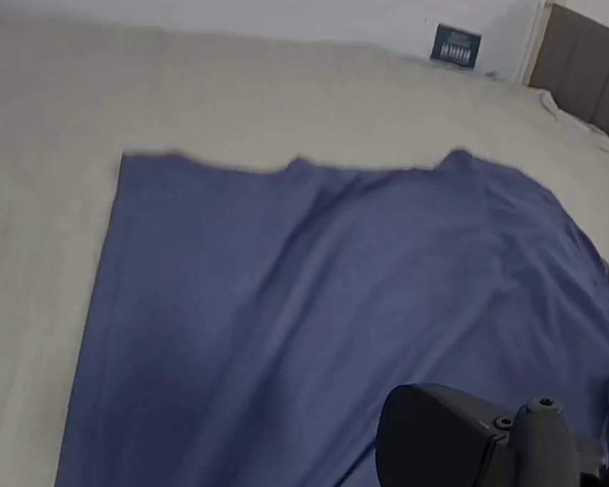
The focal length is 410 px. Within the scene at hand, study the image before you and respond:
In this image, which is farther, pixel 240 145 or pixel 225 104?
pixel 225 104

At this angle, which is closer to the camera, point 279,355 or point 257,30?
point 279,355

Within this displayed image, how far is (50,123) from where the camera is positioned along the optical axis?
1.462ft

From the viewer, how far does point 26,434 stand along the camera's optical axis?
0.665 feet

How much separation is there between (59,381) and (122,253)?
0.433ft

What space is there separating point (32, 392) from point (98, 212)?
0.642 feet

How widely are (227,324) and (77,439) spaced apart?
5.66 inches

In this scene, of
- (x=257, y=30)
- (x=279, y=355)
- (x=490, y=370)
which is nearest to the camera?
(x=279, y=355)

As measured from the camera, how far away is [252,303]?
341 mm

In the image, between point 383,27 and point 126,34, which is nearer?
point 126,34

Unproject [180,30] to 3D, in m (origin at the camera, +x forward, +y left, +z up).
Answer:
(0.991, 0.315, 0.590)

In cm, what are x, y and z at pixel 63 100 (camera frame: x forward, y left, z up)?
(49.8, 34.4, 21.1)

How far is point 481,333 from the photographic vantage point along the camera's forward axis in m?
0.38

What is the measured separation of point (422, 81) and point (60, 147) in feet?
2.69

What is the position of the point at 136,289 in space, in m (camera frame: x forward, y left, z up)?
(0.312, 0.134, -0.040)

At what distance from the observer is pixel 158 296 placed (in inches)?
12.39

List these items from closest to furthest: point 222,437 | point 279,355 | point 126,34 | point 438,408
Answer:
point 438,408 < point 222,437 < point 279,355 < point 126,34

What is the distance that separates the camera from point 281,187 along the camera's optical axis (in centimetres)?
46.3

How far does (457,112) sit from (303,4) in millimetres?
539

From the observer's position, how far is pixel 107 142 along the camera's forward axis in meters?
0.45

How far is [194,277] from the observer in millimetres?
341

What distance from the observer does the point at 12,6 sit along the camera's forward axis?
0.81m

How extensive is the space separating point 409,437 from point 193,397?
214 mm
